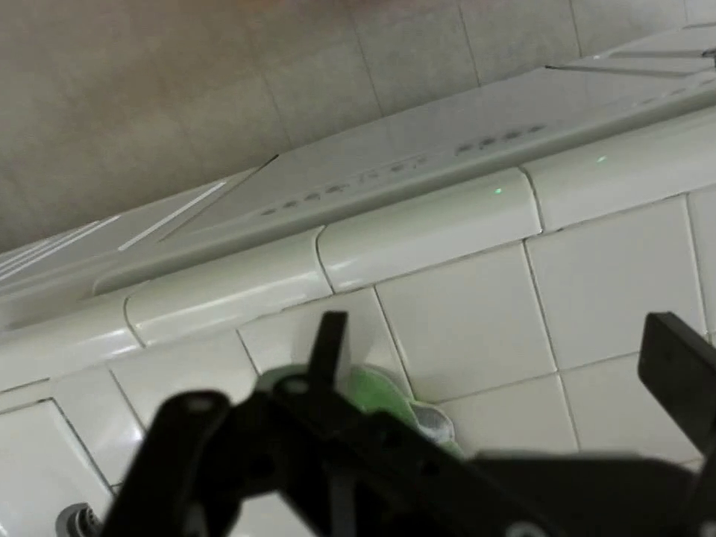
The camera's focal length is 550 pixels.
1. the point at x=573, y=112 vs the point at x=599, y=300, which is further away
the point at x=573, y=112
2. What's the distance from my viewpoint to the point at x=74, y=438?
471 millimetres
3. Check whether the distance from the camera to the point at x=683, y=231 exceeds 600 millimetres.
nope
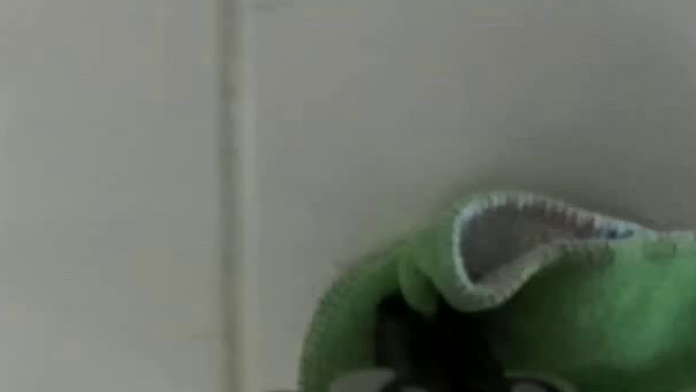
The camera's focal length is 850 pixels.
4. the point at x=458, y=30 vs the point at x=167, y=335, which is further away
the point at x=167, y=335
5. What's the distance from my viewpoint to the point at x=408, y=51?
154 millimetres
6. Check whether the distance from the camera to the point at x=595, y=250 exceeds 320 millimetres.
nope
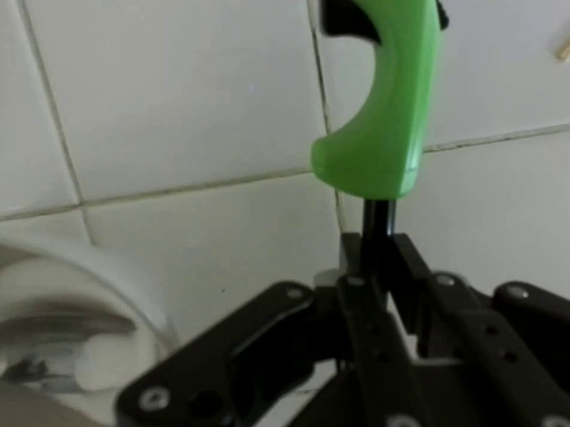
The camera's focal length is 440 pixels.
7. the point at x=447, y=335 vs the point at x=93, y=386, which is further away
the point at x=93, y=386
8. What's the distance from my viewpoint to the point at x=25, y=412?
187 millimetres
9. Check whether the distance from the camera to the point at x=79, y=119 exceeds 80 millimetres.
yep
